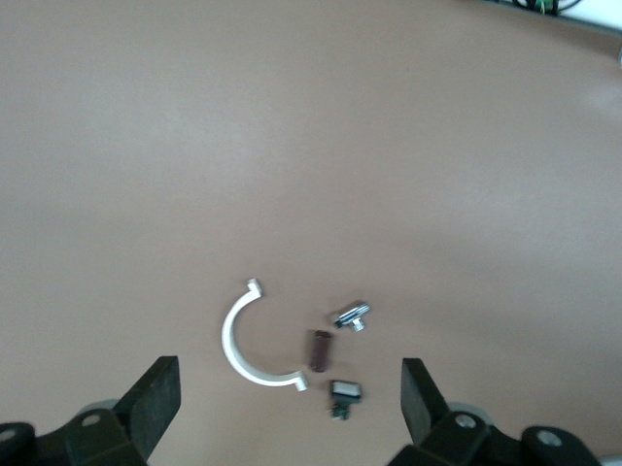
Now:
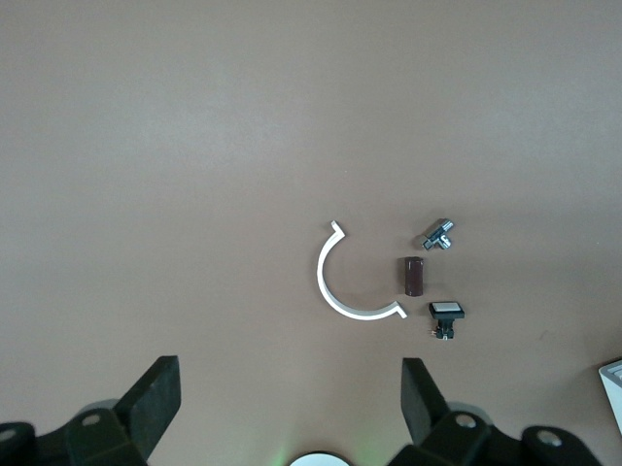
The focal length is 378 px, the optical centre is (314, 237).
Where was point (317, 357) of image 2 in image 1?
[207, 410]
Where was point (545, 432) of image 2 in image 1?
on the gripper
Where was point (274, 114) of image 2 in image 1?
[217, 160]
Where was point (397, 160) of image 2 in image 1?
[328, 235]
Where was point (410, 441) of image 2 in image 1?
on the gripper
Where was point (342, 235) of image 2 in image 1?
[258, 295]
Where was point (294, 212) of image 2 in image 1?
[216, 260]
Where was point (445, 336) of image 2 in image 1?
[340, 416]
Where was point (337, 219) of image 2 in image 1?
[258, 278]
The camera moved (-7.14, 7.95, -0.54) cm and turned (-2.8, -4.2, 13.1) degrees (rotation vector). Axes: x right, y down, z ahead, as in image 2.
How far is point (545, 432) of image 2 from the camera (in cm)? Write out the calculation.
Match in image 1: it moves with the camera, so can't triangulate
Depth ≈ 9.7 cm
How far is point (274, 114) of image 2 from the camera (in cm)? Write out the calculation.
Match in image 1: (217, 160)
Lens distortion: small
With the camera's turn undone = (217, 160) rotated by (2.8, 4.2, -13.1) degrees = (228, 163)
Shift in y = 163 − 114 = 49 px
Pixels from centre = 163 − 237 = -74 px
Depth = (focal length × move down − pixels from centre × move ahead) ÷ shift = (378 × 7.95 − (-74) × (-0.54)) ÷ 49 = (3005.1 − 39.96) ÷ 49 = 2965.14 ÷ 49 = 60.5 cm
